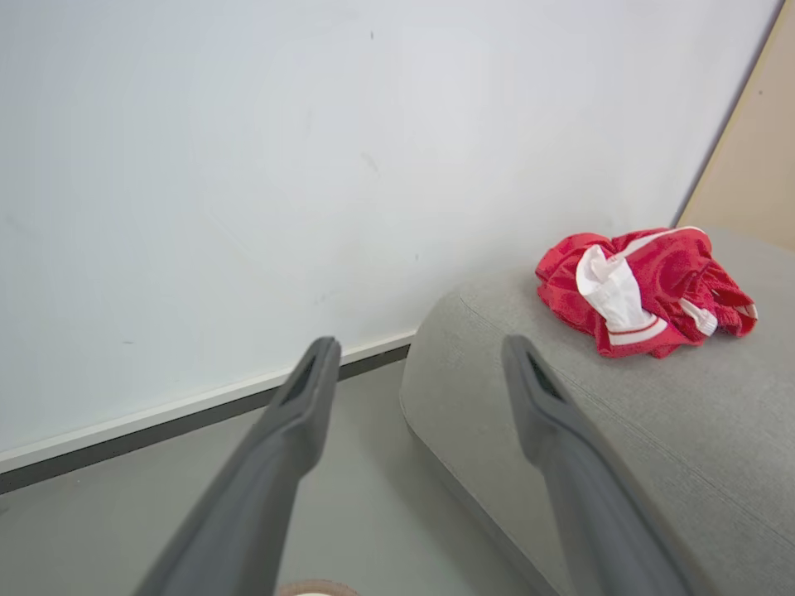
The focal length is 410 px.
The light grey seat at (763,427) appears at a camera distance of 37.2 centimetres.
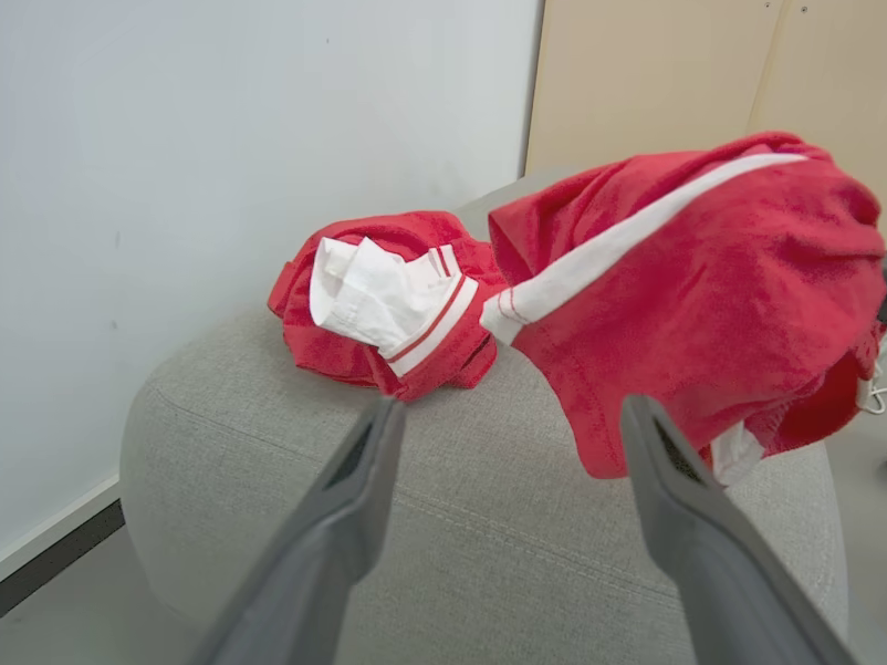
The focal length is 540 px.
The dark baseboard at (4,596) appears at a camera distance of 56.4 centimetres.
